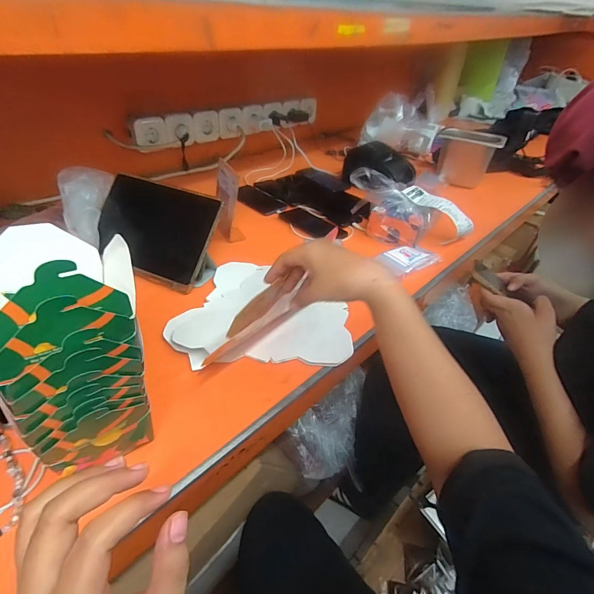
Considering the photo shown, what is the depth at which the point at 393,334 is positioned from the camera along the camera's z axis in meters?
0.356

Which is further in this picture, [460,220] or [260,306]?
[460,220]

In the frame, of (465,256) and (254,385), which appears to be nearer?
(254,385)

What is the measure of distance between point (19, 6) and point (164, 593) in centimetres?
56.9

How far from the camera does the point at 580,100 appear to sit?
16.02 inches

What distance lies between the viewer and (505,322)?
559 mm

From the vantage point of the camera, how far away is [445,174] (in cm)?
109.6

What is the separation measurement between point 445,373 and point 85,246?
0.364m

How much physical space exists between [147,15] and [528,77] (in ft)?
8.313

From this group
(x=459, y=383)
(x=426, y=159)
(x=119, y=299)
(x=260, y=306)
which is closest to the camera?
(x=119, y=299)

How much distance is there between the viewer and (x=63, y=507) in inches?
6.84

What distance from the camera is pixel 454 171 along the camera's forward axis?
1086 millimetres

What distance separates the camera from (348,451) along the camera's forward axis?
3.348ft

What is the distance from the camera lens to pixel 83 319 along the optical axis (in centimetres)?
26.2

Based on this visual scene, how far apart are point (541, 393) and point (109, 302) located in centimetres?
58.3

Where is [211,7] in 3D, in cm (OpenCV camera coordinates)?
(-13.1, -44.1, 53.2)

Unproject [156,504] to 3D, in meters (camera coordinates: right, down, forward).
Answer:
(-0.076, 0.112, 0.188)

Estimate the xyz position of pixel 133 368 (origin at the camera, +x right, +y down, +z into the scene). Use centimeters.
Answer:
(-15.1, 6.6, 32.3)

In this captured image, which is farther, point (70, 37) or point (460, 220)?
point (460, 220)

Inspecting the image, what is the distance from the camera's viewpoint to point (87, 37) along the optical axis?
0.448 m

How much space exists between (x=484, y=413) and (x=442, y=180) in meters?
0.921

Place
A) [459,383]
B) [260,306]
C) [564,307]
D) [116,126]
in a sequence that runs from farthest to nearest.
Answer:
[116,126] → [564,307] → [260,306] → [459,383]

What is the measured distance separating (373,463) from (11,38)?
3.945 feet
